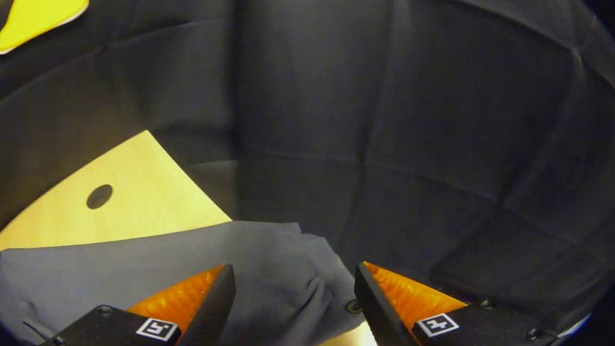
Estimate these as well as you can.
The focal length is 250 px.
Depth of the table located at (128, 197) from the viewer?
The estimated depth of the table located at (128, 197) from the camera is 27.5cm.
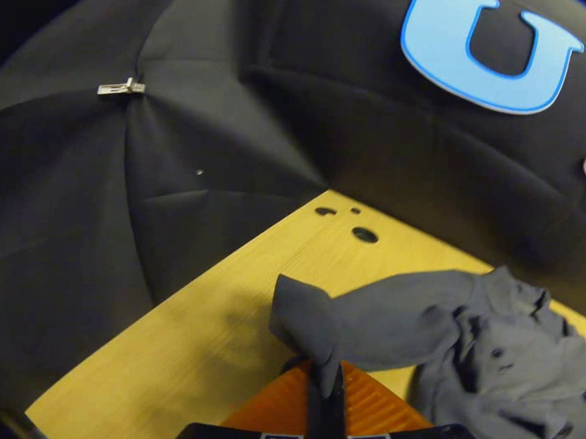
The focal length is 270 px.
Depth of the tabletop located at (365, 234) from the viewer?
The estimated depth of the tabletop located at (365, 234) from the camera is 47.8cm.
